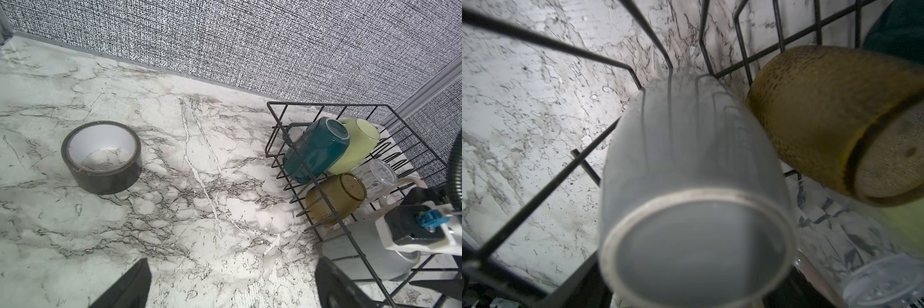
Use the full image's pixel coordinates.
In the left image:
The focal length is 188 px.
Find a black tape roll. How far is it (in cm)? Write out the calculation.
Location: (106, 179)
Opposite edges: (98, 121), (103, 194)
Size in pixels = sqrt((103 - 98)**2 + (194 - 121)**2) = 73 px
True size ~ 10.2 cm
Depth = focal length * true size / size in pixels = 188 * 10.2 / 73 = 26.3 cm
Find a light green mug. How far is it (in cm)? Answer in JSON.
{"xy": [355, 144], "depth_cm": 37.4}
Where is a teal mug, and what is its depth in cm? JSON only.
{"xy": [315, 149], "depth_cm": 33.0}
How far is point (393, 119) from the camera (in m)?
0.751
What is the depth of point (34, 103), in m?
0.316
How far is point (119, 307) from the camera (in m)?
0.070
